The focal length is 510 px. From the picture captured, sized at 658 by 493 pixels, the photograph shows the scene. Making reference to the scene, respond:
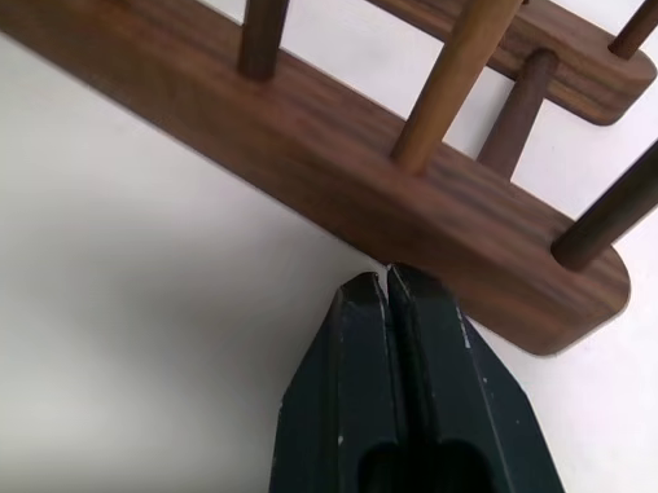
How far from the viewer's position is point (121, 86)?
0.389 ft

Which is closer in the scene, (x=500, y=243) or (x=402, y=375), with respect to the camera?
(x=402, y=375)

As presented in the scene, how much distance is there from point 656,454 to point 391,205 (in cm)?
7.7

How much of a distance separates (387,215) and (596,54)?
0.12 meters

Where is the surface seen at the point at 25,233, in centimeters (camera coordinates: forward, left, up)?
(10.1, 6.0, 0.3)

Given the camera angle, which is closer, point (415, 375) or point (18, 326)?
point (415, 375)

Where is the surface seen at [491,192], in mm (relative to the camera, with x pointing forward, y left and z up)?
(103, -33, 11)

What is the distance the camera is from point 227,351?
96 millimetres

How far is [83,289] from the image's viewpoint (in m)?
0.10

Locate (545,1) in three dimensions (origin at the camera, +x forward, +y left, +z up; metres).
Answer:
(0.180, -0.076, 0.086)

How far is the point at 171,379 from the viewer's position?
0.09 m

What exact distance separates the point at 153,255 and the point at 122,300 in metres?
0.01

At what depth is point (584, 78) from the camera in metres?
0.17

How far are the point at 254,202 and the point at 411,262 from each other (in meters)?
0.04

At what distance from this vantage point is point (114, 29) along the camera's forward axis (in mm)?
106

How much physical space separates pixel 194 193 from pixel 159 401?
48 millimetres

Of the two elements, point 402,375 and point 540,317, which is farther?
point 540,317

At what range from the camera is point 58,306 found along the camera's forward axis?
9.4cm

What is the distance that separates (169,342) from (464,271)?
58 mm

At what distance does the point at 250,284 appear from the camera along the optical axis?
4.19 inches

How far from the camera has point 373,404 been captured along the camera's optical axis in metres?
0.06
